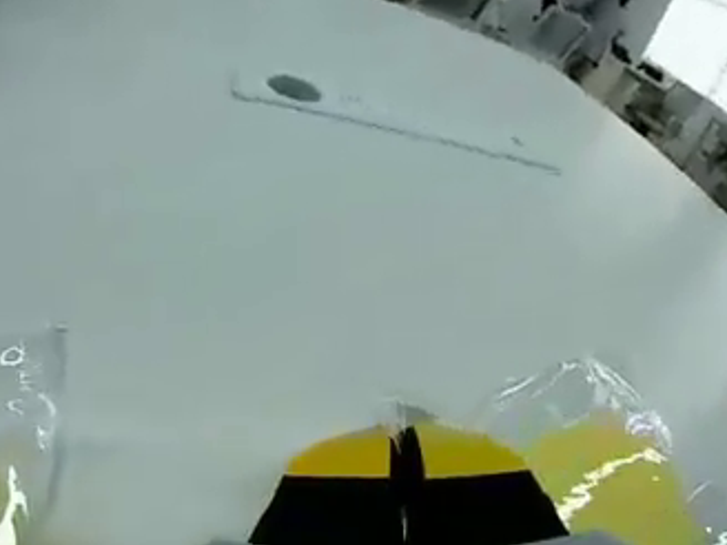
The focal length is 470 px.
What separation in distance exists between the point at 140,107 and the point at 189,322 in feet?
0.502

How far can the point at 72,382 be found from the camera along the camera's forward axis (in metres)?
0.120

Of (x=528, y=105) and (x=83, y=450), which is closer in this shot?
(x=83, y=450)

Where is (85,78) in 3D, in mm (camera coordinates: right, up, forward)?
(-177, 113, 238)

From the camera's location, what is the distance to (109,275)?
6.04 inches

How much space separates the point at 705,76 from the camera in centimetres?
377.3

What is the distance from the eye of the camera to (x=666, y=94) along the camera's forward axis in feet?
12.073

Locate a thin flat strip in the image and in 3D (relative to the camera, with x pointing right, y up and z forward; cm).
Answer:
[395,120], at (2.4, 11.6, 34.6)

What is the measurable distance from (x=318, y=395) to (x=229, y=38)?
33.7 centimetres

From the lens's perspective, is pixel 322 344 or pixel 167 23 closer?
pixel 322 344

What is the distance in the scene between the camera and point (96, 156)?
19.5cm

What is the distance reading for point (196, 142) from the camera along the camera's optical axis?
23.2 centimetres

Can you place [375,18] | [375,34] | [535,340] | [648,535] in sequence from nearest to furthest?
[648,535] < [535,340] < [375,34] < [375,18]

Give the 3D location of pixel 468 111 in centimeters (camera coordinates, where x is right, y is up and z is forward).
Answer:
(10.2, 15.6, 43.0)

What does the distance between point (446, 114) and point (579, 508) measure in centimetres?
35.9

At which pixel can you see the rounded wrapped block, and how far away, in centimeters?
(628, 486), 10.7 centimeters

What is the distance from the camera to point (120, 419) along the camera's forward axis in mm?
120

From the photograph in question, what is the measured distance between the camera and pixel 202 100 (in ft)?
0.874

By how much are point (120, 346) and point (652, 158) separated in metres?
0.754
